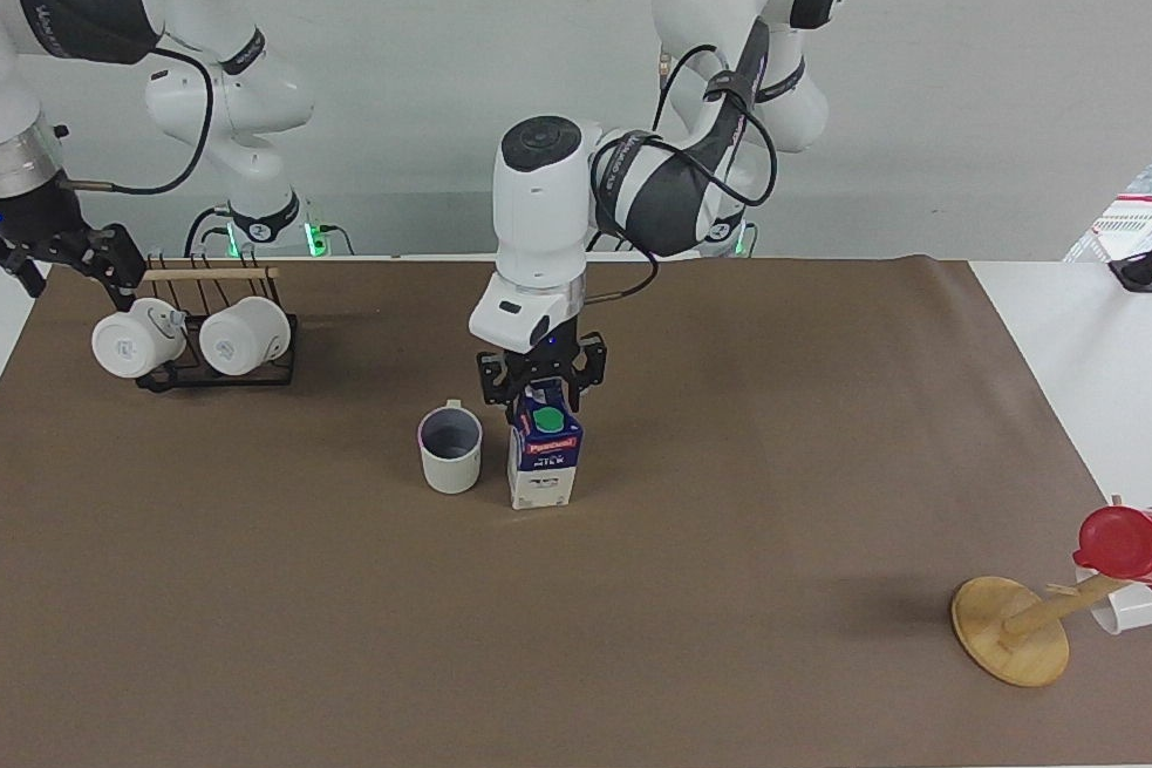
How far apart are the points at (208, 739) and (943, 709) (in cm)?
83.7
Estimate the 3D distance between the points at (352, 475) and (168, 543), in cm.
24.8
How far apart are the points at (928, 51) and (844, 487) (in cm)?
121.7
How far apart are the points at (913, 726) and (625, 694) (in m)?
0.328
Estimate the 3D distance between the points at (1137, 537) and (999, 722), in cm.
30.9
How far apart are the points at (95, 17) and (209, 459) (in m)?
0.616
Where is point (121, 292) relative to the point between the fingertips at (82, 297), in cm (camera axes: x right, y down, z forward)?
5.3, -0.1, -2.7
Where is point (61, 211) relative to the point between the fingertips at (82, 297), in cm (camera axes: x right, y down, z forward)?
5.1, -5.5, -12.0
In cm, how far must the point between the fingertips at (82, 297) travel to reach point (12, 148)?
21.3
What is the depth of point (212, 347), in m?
0.964
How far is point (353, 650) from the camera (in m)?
0.858
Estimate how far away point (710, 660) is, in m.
0.859
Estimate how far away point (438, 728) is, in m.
0.809
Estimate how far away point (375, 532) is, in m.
0.945
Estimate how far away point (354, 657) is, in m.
0.854
